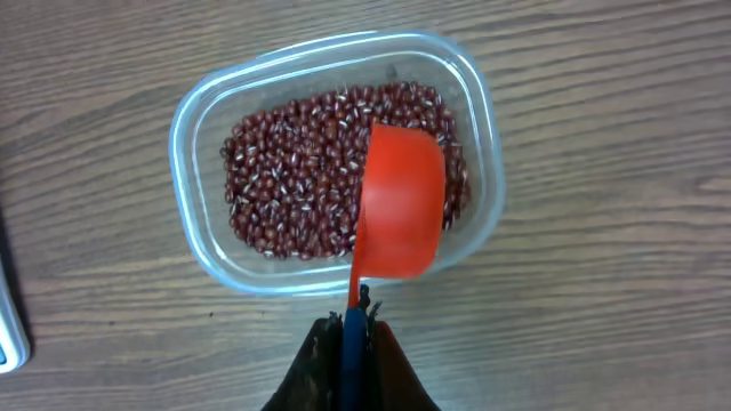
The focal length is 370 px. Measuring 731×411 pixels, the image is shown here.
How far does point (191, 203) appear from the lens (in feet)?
0.601

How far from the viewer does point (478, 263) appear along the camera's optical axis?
245 millimetres

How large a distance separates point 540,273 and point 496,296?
3.2 centimetres

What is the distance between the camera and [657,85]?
0.229 metres

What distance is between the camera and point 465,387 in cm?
25.1

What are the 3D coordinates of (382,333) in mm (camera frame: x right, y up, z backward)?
(4, -29, -83)

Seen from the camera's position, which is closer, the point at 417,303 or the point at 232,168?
the point at 232,168

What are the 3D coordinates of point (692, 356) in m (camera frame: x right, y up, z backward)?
(0.213, -0.099, -0.237)

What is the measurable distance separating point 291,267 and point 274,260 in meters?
0.012

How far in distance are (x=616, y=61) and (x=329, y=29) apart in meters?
0.183

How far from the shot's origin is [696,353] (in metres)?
0.237

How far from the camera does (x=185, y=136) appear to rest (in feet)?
0.598

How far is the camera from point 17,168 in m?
0.268

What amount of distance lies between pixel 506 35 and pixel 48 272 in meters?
0.363

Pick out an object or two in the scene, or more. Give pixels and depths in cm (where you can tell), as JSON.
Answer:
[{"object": "red scoop", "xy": [399, 217]}, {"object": "beans", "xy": [286, 182], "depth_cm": 20.7}, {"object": "clear tub", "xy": [187, 114]}]

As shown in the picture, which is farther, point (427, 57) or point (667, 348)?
point (667, 348)

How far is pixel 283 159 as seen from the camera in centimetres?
20.9
